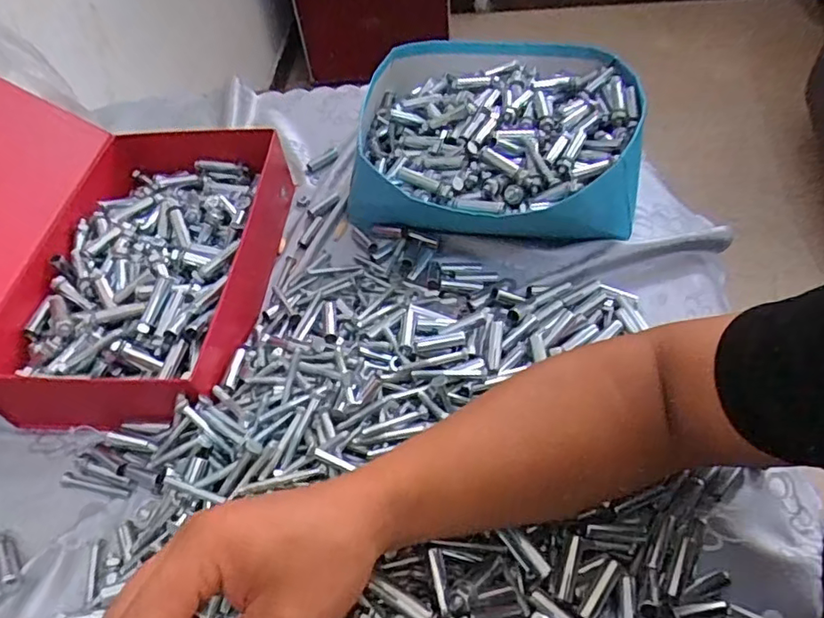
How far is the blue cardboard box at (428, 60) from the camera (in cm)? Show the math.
Endpoints: (357, 138), (643, 138)
Physical span ≈ 29.7 cm
Span in the image = 643 - 357 = 286 px
Focal length ≈ 580 px
Depth = focal length · physical span / span in the image = 580 · 29.7 / 286 = 60.2 cm
